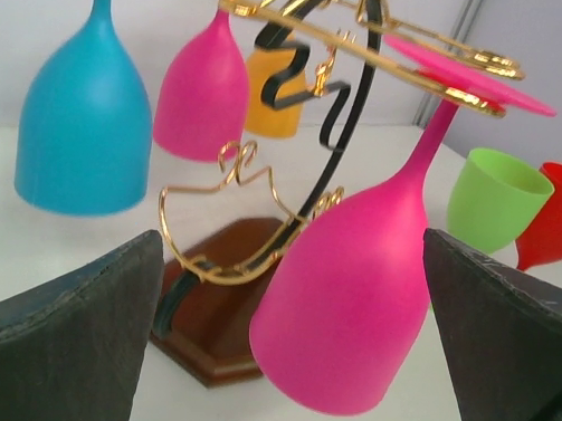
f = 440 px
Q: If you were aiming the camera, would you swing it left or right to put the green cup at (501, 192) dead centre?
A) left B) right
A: B)
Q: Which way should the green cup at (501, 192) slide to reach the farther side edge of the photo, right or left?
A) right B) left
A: B)
